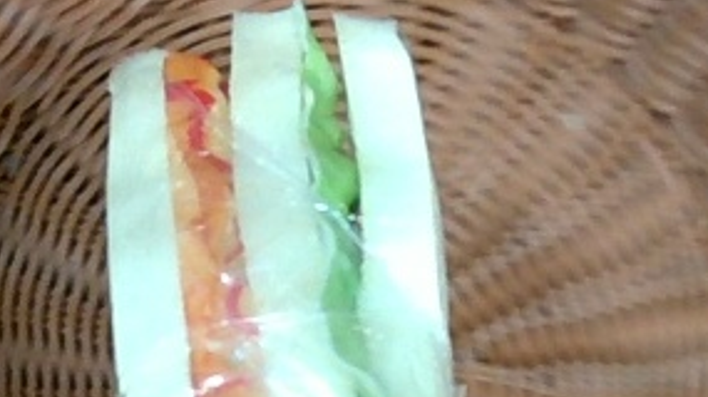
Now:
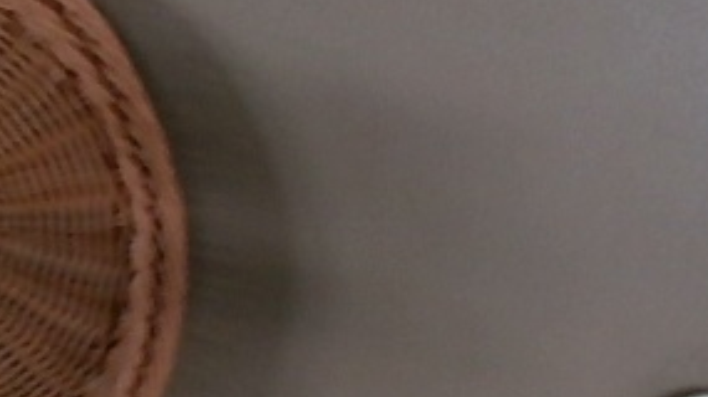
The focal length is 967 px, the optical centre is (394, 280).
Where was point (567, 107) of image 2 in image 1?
out of view
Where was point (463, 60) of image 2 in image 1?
out of view
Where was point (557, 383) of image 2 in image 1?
out of view
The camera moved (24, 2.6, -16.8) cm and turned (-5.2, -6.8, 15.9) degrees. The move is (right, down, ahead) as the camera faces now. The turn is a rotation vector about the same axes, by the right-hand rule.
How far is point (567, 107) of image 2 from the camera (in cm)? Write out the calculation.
Match in image 1: out of view, so can't triangulate
Depth by eye ≈ 39.5 cm
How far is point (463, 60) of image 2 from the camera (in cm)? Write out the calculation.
Match in image 1: out of view, so can't triangulate
Depth by eye ≈ 39.6 cm
